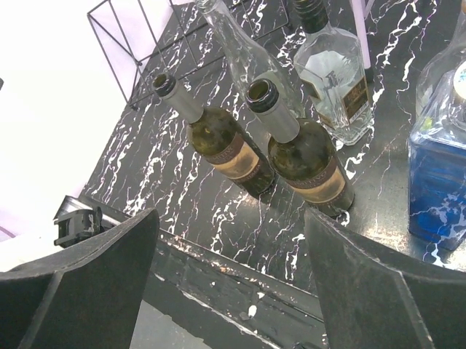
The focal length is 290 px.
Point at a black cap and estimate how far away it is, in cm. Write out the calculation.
Position in the image: (311, 11)
Opposite edges: (299, 17), (325, 10)
Size in pixels = √((325 - 299)² + (17 - 10)²) = 27 px
Real size ≈ 2.7 cm
Depth = focal length · real size / size in pixels = 290 · 2.7 / 27 = 29.0 cm
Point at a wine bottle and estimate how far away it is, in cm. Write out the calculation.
Position in the image: (217, 137)
Opposite edges: (193, 147), (232, 116)
Size in pixels = √((232 - 193)² + (147 - 116)²) = 50 px
Real size ≈ 7.0 cm
Depth = focal length · real size / size in pixels = 290 · 7.0 / 50 = 40.6 cm
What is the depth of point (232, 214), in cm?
55.4
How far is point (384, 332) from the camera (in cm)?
7.1
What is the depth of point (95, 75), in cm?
85.5
